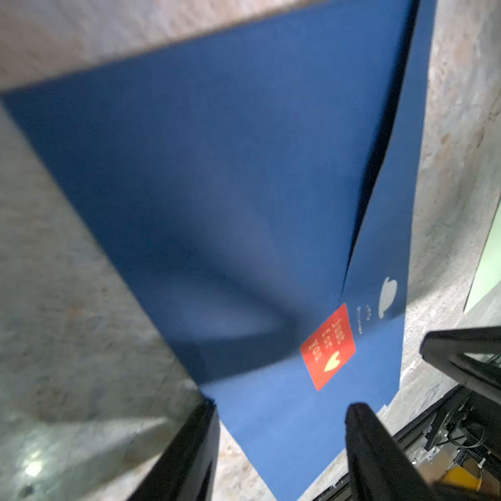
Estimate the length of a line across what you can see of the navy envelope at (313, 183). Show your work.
Physical size ≈ 11.1 cm
Endpoints: (139, 303), (424, 108)
Size in the image = √((424 - 139)² + (303 - 108)²) = 345 px
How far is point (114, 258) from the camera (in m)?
0.061
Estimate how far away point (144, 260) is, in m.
0.066
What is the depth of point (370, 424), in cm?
8.0
